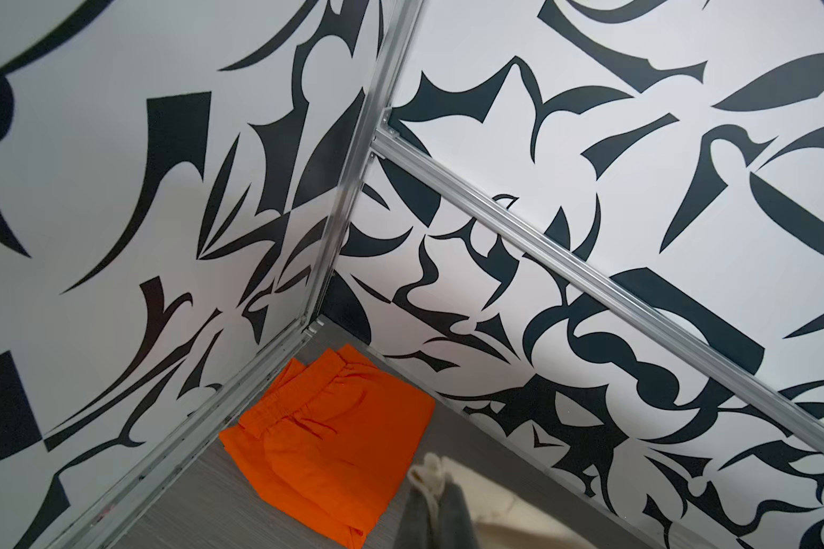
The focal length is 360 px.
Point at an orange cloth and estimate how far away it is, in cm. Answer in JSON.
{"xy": [321, 445], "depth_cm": 59.9}
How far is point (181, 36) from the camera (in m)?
0.26
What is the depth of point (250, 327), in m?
0.63
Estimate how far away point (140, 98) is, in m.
0.26
